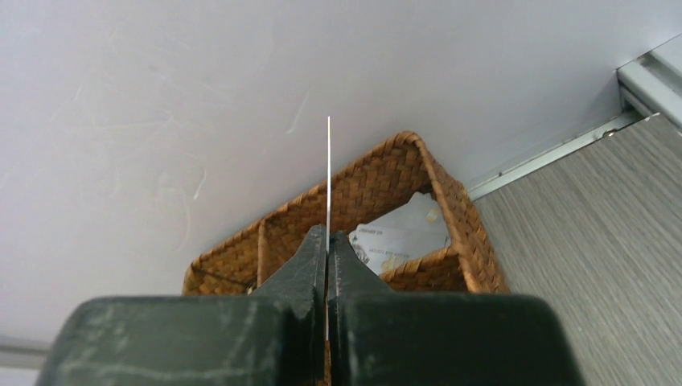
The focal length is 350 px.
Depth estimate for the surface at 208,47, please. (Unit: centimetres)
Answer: 19.5 cm.
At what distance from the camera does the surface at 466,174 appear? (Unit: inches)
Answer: 12.1 in.
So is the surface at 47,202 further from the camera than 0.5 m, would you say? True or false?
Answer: False.
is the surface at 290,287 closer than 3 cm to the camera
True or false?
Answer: False.
